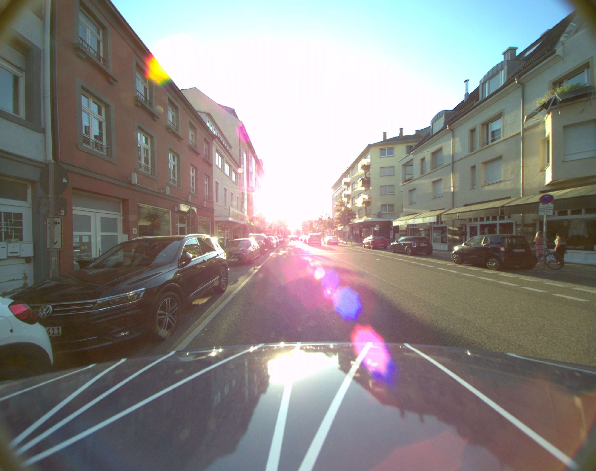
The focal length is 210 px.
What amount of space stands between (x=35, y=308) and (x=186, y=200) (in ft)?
37.9

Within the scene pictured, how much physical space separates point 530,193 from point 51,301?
18705 mm

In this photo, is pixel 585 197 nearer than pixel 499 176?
Yes

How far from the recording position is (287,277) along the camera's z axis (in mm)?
8383

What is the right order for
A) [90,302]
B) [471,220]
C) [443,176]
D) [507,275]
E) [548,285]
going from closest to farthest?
1. [90,302]
2. [548,285]
3. [507,275]
4. [471,220]
5. [443,176]

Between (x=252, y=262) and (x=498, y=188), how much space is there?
1626 cm

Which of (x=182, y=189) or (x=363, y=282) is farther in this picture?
(x=182, y=189)

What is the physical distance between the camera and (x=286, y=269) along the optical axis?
1018cm

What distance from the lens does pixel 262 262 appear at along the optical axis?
527 inches

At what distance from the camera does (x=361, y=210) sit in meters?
40.3

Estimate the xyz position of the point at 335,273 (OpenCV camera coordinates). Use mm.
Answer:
(1505, 1480, 8760)

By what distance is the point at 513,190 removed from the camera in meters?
12.6

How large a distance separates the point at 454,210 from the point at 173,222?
809 inches

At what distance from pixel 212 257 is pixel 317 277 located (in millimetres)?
3990

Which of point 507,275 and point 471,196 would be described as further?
point 471,196

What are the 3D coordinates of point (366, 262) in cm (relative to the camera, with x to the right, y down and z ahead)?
(390, 141, 1216)

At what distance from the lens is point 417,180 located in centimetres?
2203

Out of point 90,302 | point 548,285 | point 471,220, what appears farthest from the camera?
point 471,220

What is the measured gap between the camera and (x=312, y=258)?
561 inches

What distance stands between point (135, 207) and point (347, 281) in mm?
9175

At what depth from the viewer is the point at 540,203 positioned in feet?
29.1

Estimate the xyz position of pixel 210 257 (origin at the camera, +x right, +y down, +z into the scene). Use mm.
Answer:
(-2316, 517, 5433)

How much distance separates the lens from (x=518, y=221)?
487 inches
